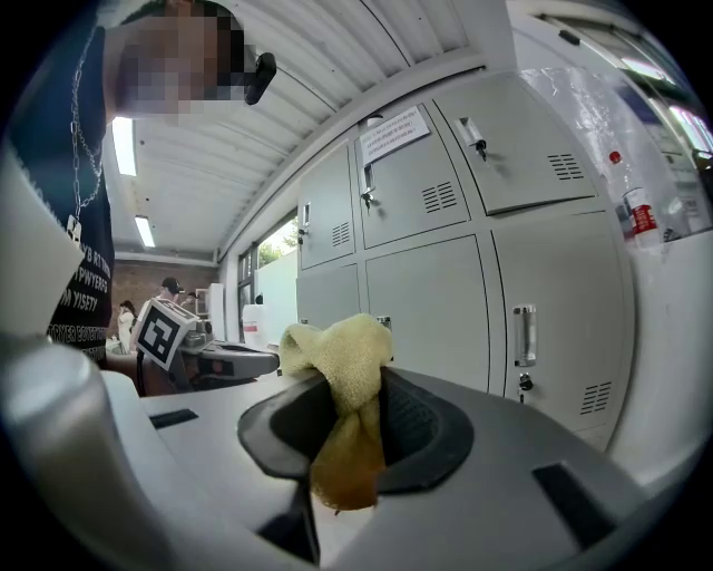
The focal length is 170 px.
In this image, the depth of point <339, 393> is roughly 3.2 in.
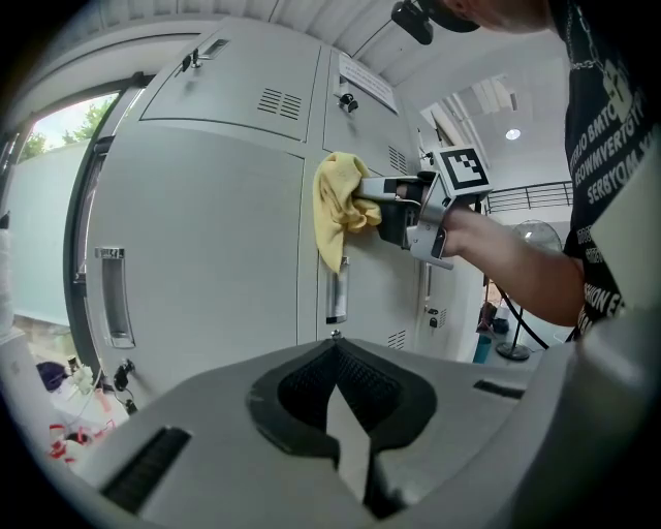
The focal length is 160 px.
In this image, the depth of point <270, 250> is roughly 7.4 in.
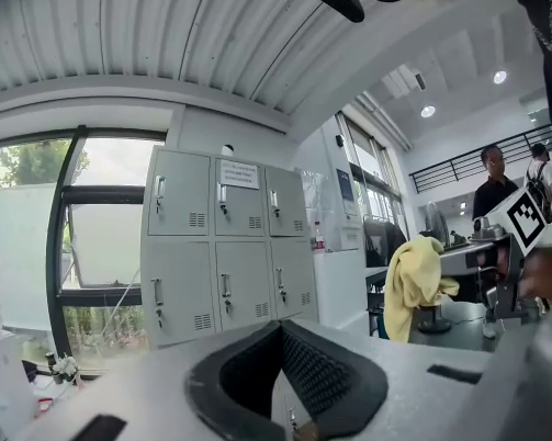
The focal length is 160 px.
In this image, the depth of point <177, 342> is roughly 20.5 in.
